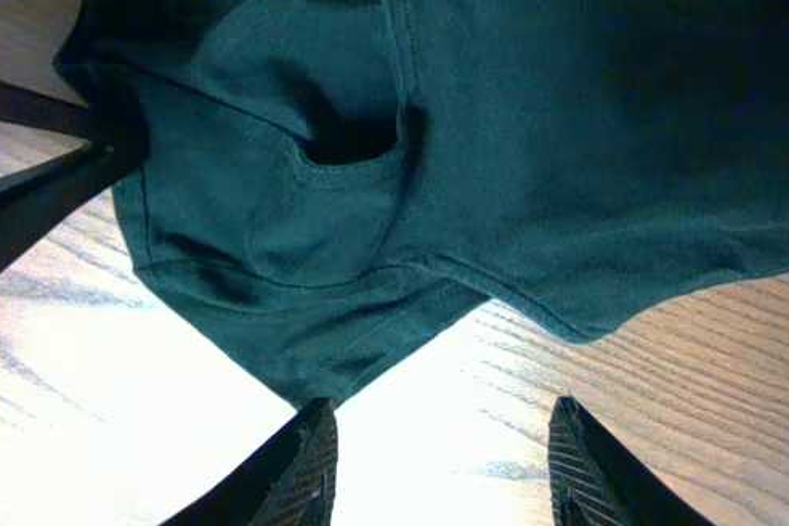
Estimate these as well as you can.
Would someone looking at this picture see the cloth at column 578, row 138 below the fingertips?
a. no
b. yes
a. no
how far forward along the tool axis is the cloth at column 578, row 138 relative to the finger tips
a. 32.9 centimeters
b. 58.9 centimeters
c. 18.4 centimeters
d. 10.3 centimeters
d. 10.3 centimeters
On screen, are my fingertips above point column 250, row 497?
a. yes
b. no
a. yes
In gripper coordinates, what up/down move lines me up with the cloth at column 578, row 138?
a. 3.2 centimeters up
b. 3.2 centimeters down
a. 3.2 centimeters up
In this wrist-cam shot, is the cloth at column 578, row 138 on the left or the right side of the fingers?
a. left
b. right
b. right
